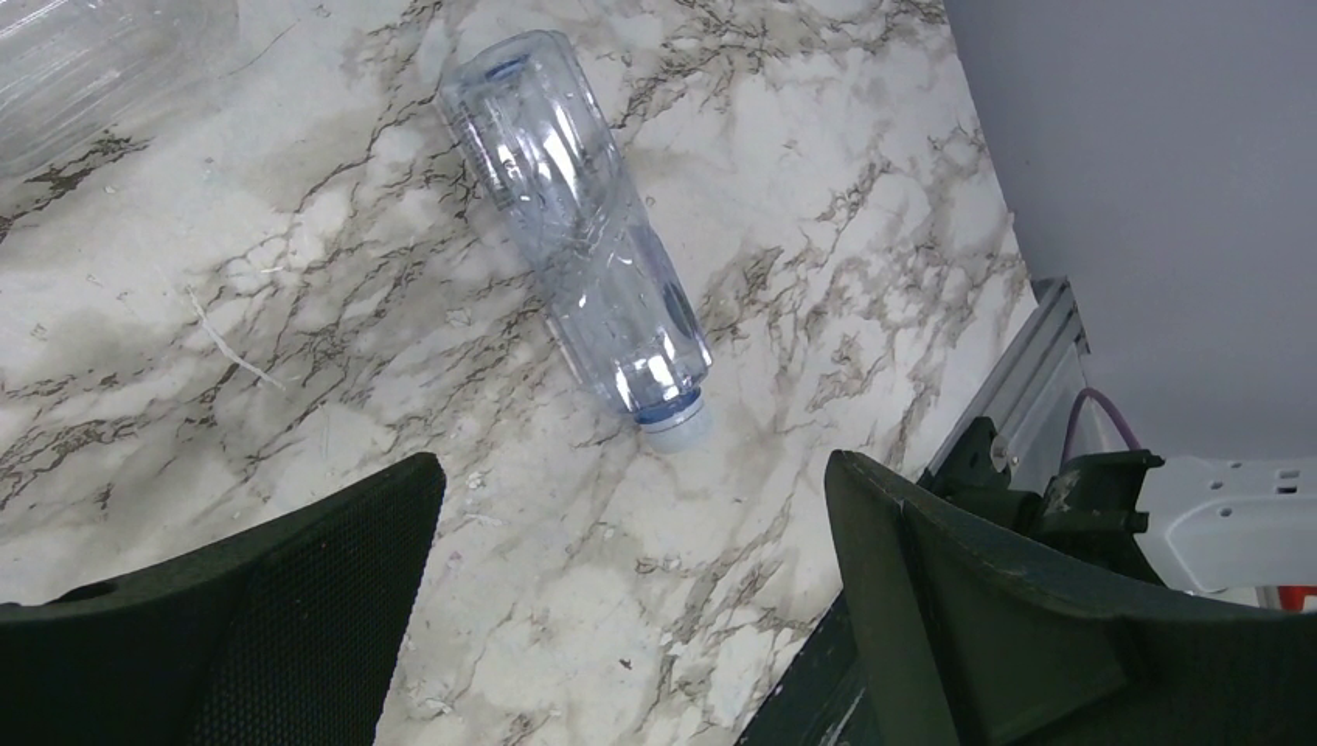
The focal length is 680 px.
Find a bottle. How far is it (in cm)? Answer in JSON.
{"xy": [528, 123], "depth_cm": 26.4}
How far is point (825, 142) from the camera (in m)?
0.441
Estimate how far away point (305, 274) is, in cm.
24.5
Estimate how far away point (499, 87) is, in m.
0.258
